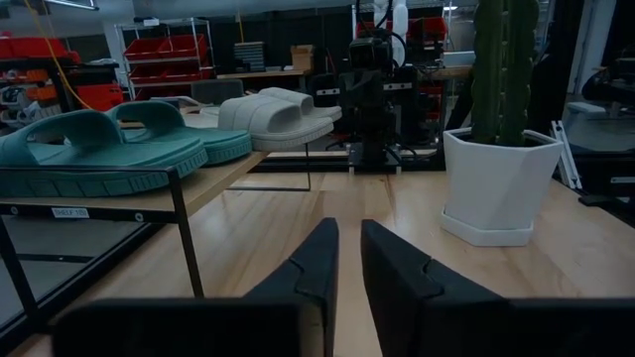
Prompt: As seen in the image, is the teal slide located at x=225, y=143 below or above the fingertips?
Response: Above.

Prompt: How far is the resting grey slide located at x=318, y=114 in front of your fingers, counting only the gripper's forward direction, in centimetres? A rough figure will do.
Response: 41 cm.

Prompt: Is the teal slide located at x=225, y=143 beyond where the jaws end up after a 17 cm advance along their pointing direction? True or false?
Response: True.

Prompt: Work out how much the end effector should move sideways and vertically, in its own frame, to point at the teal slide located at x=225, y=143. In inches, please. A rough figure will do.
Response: Left by 4 in / down by 1 in.

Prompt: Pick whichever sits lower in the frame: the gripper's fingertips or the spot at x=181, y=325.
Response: The spot at x=181, y=325.

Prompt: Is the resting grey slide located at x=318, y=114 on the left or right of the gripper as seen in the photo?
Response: Left.

